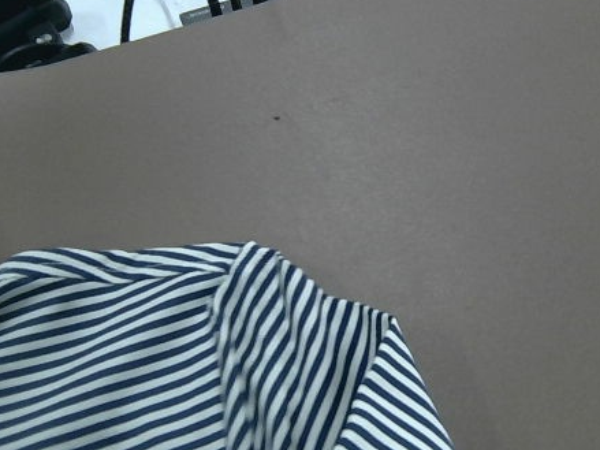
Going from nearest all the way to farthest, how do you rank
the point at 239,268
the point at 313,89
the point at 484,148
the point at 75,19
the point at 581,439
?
the point at 581,439, the point at 239,268, the point at 484,148, the point at 313,89, the point at 75,19

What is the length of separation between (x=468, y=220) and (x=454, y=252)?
1.7 centimetres

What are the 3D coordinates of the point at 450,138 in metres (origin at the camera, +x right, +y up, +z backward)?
(0.071, 0.041, -0.295)

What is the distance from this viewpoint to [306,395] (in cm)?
23.3

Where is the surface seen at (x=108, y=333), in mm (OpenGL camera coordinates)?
(-76, -43, -254)

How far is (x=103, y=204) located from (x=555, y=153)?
0.681ft

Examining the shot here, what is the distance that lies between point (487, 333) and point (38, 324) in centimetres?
17.8

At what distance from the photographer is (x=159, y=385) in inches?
9.60

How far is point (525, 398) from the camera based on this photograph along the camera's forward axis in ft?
0.765

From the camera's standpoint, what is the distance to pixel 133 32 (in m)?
0.490

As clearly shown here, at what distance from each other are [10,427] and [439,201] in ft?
0.638

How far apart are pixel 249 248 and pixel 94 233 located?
0.072 m

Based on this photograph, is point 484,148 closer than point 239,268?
No

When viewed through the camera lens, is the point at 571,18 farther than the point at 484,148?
Yes

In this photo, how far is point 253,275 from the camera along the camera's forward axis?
257 mm

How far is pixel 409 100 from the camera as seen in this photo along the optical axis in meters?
0.308

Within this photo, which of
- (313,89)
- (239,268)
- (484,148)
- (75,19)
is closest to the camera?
(239,268)

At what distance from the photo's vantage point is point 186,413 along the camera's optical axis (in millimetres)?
237

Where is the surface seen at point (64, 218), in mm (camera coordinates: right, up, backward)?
(-104, 3, -286)

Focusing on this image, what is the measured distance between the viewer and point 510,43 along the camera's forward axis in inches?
12.73

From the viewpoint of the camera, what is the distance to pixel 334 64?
1.057ft

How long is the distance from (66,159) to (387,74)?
0.527 ft

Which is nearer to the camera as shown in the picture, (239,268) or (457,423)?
(457,423)
